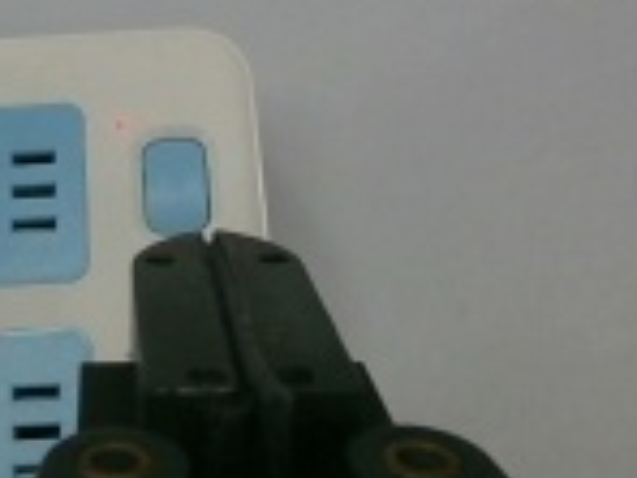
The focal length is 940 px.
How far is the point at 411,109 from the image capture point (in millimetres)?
211

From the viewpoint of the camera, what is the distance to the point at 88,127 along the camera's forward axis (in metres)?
0.17

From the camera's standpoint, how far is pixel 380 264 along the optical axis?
19.8cm

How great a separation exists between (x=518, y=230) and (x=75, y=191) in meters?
0.09

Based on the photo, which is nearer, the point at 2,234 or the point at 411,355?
the point at 2,234

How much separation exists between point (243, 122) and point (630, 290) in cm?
8.8

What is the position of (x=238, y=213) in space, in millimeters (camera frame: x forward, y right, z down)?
(167, -15, -5)

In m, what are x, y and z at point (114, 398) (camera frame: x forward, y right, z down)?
(0.088, -0.020, 0.015)

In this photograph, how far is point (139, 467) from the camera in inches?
2.83

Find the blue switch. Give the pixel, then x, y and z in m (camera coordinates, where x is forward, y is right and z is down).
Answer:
(174, 183), at (0.166, -0.026, -0.010)

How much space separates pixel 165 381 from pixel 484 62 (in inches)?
6.04

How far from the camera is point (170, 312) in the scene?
0.10 meters

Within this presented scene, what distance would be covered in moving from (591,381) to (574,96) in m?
0.06

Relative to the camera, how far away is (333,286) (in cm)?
19.5

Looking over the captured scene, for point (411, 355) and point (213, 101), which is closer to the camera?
point (213, 101)

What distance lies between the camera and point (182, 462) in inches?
2.83

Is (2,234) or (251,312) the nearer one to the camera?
(251,312)

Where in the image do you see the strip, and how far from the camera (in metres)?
(62, 96), 0.168 metres

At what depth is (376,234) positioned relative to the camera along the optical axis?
200 mm
